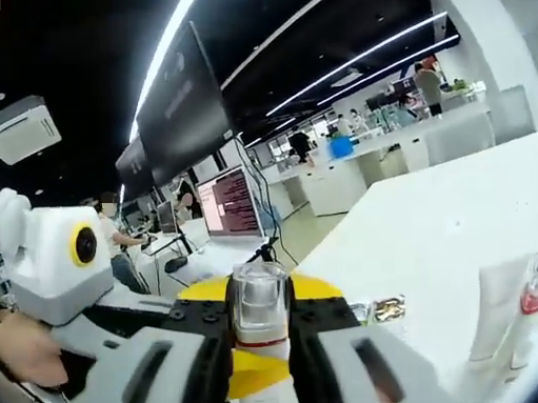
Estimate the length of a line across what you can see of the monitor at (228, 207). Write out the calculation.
Real size ≈ 20.9 cm
Edge pixels: (219, 175), (236, 235)
Apparent size = sqrt((236 - 219)^2 + (235 - 175)^2) = 62 px
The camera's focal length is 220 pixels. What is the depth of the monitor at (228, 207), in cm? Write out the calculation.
Distance from the camera = focal length * real size / apparent size = 220 * 20.9 / 62 = 74.2 cm
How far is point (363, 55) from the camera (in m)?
3.918
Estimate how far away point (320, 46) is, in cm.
337.2
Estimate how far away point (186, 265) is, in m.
0.700
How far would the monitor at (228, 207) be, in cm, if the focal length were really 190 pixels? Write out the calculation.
Distance from the camera = focal length * real size / apparent size = 190 * 20.9 / 62 = 64.0 cm
